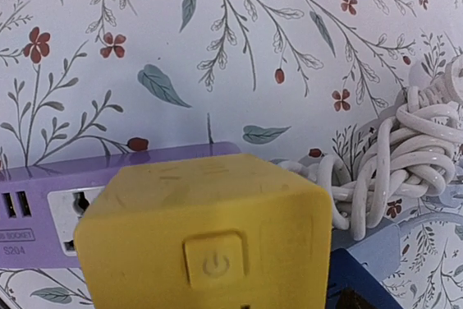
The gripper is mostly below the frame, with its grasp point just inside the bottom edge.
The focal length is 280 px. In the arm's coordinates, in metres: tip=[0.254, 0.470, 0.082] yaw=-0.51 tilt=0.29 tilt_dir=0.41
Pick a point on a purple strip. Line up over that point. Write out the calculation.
Purple strip: pixel (15, 206)
Spot straight below the gripper: (211, 231)
Offset right in the picture ≈ -0.100 m
Offset up in the picture ≈ 0.031 m
Picture right, in the arm's axes = (cos(yaw), sin(yaw)) = (cos(-0.51), sin(-0.51)) = (0.873, -0.488)
Picture up, in the arm's axes = (-sin(yaw), cos(yaw)) = (0.488, 0.873)
Move = offset right × picture right + offset up × picture up = -0.100 × (0.873, -0.488) + 0.031 × (0.488, 0.873) = (-0.072, 0.076) m
Goal = tip + move = (0.254, 0.470) + (-0.072, 0.076) = (0.182, 0.546) m
Length of the move = √((-0.072)² + 0.076²) = 0.105 m
Lined up before moving (within 0.02 m)? 0.105 ≥ 0.02, so no
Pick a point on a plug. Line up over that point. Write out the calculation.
Plug: pixel (204, 264)
Spot straight below the gripper: (211, 231)
Offset right in the picture ≈ -0.011 m
Offset up in the picture ≈ 0.038 m (measured in the arm's xy plane; from this camera angle, the point appears below the landing spot)
Picture right, in the arm's axes = (cos(yaw), sin(yaw)) = (cos(-0.51), sin(-0.51)) = (0.873, -0.488)
Picture up, in the arm's axes = (-sin(yaw), cos(yaw)) = (0.488, 0.873)
Move = offset right × picture right + offset up × picture up = -0.011 × (0.873, -0.488) + 0.038 × (0.488, 0.873) = (0.009, 0.039) m
Goal = tip + move = (0.254, 0.470) + (0.009, 0.039) = (0.263, 0.509) m
Length of the move = √(0.009² + 0.039²) = 0.040 m
Lined up before moving (within 0.02 m)? 0.040 ≥ 0.02, so no
